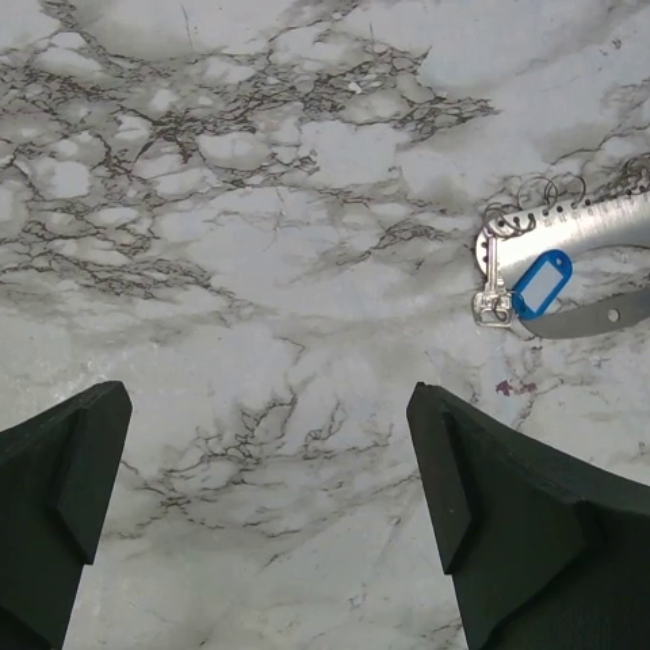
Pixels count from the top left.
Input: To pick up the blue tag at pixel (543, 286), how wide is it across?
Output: About 0.9 inches.
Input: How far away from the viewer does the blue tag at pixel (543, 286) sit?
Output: About 12.3 inches.
